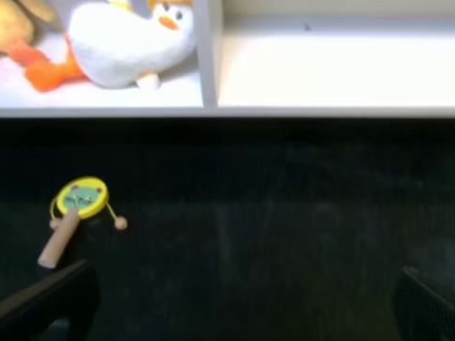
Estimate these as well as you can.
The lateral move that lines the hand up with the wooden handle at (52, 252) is 17.8 cm to the left.
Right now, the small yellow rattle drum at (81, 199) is 27.6 cm from the gripper tips.
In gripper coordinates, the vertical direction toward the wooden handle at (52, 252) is down.
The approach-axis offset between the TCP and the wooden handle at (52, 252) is 13.6 cm.
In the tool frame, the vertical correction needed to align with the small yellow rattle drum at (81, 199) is 10.0 cm down.
